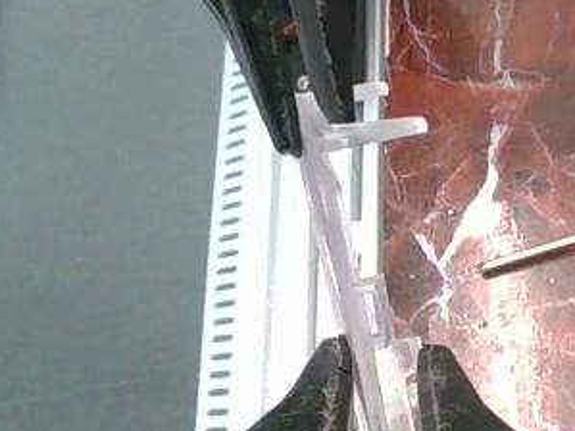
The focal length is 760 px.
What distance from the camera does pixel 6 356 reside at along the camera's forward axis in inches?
24.14

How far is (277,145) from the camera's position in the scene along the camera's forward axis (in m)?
0.148

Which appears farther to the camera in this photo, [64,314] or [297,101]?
[64,314]

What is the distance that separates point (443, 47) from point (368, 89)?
5.1 centimetres

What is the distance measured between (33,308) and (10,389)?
0.206ft

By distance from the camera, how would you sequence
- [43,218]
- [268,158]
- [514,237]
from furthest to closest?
1. [43,218]
2. [268,158]
3. [514,237]

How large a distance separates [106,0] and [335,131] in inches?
23.05

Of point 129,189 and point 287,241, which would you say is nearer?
point 287,241

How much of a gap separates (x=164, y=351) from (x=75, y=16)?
35.0cm

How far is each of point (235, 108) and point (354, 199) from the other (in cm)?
13.2

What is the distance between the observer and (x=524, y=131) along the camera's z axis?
39.0 cm

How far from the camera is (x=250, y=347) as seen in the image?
0.458m

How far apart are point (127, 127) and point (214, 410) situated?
247mm

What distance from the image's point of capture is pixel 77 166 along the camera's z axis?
2.075 ft

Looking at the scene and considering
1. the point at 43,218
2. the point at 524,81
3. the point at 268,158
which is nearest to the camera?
the point at 524,81

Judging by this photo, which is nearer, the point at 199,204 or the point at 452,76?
the point at 452,76

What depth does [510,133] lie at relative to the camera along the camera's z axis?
395 mm

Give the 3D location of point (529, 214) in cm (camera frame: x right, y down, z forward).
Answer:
(12.3, -0.1, 37.3)

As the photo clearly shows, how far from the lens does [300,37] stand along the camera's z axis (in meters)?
0.137

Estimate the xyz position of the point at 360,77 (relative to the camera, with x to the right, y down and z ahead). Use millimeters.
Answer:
(46, -85, 476)

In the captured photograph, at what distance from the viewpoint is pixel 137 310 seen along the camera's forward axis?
20.97 inches

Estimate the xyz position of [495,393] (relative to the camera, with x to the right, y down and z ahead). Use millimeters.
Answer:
(101, 86, 353)

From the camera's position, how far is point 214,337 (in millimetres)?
479
